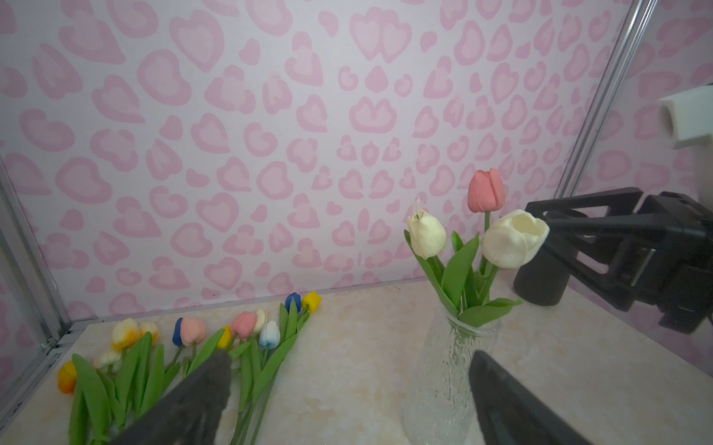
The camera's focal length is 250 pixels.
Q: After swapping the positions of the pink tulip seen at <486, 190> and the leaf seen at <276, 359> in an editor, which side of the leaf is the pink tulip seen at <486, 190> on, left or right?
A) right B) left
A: B
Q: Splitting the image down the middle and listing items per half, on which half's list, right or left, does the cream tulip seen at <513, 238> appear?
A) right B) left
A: A
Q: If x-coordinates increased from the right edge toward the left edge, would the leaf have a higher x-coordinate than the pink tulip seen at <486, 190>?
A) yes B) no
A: A
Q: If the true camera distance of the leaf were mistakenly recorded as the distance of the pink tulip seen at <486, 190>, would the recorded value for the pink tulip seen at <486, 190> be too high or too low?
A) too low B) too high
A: B
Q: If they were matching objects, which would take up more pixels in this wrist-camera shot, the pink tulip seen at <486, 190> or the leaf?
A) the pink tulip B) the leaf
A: A
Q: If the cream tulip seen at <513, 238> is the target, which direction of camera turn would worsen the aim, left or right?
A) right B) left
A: B
